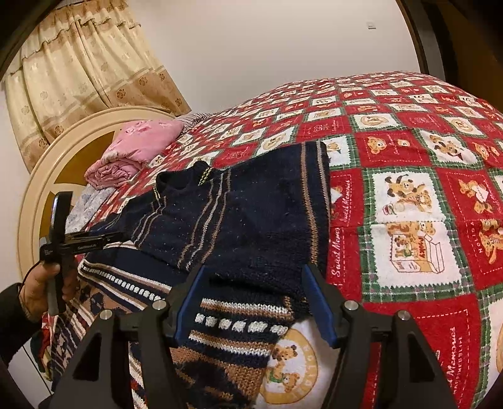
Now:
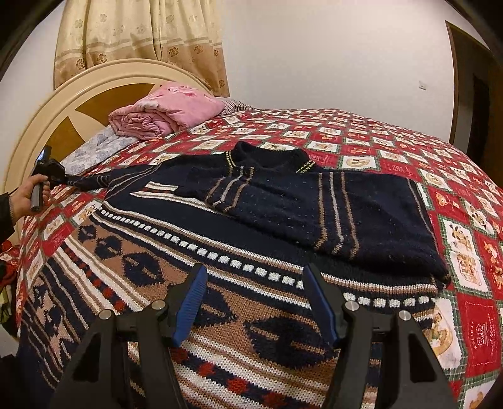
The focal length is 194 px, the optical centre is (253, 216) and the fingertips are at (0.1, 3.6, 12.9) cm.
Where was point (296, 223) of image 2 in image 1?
[169, 247]
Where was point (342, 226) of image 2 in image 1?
[204, 239]
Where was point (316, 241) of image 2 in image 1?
[177, 261]
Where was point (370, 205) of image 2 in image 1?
[234, 204]
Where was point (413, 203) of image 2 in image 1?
[296, 178]
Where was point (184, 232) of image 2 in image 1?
[117, 271]
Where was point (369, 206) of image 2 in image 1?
[233, 206]
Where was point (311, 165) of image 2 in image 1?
[208, 173]
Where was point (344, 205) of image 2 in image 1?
[220, 210]
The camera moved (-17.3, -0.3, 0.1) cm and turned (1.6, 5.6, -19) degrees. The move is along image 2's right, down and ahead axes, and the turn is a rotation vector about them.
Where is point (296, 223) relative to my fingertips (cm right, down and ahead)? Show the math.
Same point in image 1: (169, 247)
Lens distortion: small
Corrected for the turn = (169, 247) rotated by (-1.6, -5.6, 19) degrees = (139, 220)
Shift in x = 139 - 296 = -157 px
Pixels from centre = 139 - 253 = -114 px
Depth = (focal length · move right - pixels from centre · move ahead) / shift = (194 · (-17.3) - (-114) · 0.1) / (-157) = (-3356.2 - (-11.4)) / (-157) = -3344.8 / (-157) = 21.3 cm
Right of the camera = (x - centre x) · depth / focal length = (296 - 253) · 21.3 / 194 = 4.7 cm
Down from the camera = (y - centre y) · depth / focal length = (223 - 216) · 21.3 / 194 = 0.8 cm
From the fingertips = (right, down, depth) - fingertips = (4.7, 0.8, 21.3) - (0.1, 3.6, 12.9) = (4.6, -2.8, 8.4) cm
Would the fingertips close on that exact spot? no
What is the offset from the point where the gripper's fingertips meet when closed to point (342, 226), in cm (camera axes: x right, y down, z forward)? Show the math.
Same point in image 1: (204, 239)
Lens distortion: small
Corrected for the turn = (204, 239) rotated by (-1.6, -5.6, 19) degrees = (177, 224)
Shift in x = 177 - 342 = -165 px
Pixels from centre = 177 - 253 = -76 px
Depth = (focal length · move right - pixels from centre · move ahead) / shift = (194 · (-17.3) - (-76) · 0.1) / (-165) = (-3356.2 - (-7.6)) / (-165) = -3348.6 / (-165) = 20.3 cm
Right of the camera ≈ 10.0 cm
Down from the camera ≈ 1.2 cm
From the fingertips = (right, down, depth) - fingertips = (10.0, 1.2, 20.3) - (0.1, 3.6, 12.9) = (9.9, -2.4, 7.4) cm
Would the fingertips close on that exact spot? no
